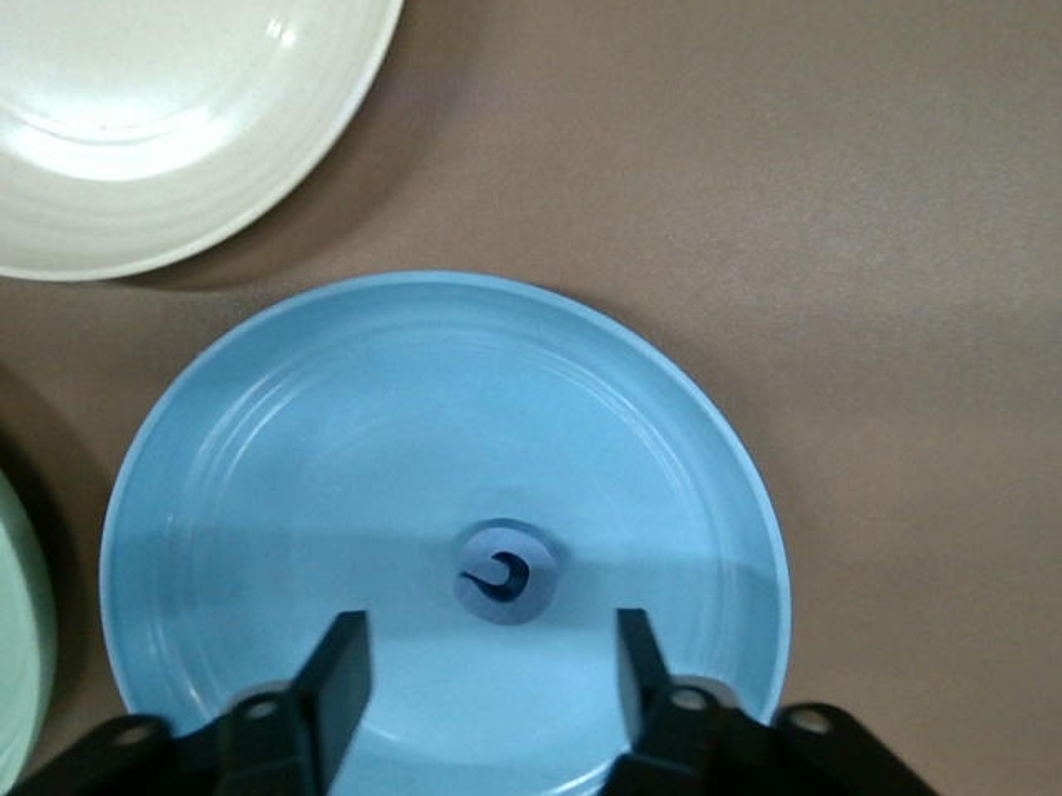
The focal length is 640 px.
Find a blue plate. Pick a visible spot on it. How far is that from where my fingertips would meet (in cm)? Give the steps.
Where the fingertips would meet: pixel (492, 634), depth ~ 16.4 cm
Blue plate: pixel (299, 498), depth ~ 19.4 cm
Forward = object depth - fingertip depth = 19.4 - 16.4 = 3.0 cm
Right of the fingertips ~ -6.1 cm
Down from the fingertips ~ -3.0 cm
Total distance = sqrt(forward**2 + right**2 + down**2) = sqrt(3.0**2 + (-6.1)**2 + (-3.0)**2) = 7.4 cm
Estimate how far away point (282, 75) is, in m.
0.177
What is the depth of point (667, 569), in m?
0.192
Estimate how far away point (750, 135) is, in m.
0.179
